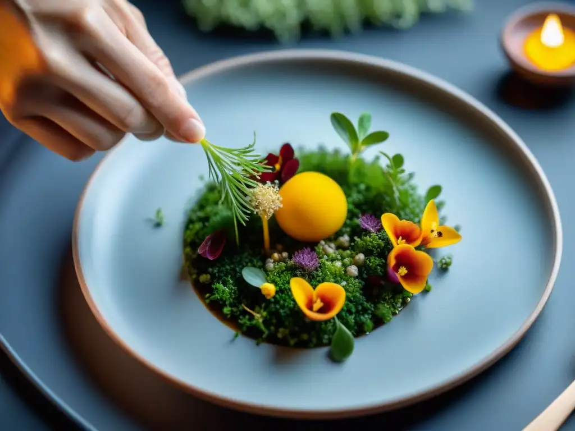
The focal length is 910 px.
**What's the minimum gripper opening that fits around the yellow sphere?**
Something like 3.7 centimetres.

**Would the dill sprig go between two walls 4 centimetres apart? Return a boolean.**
True

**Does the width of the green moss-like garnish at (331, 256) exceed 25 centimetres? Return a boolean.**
False

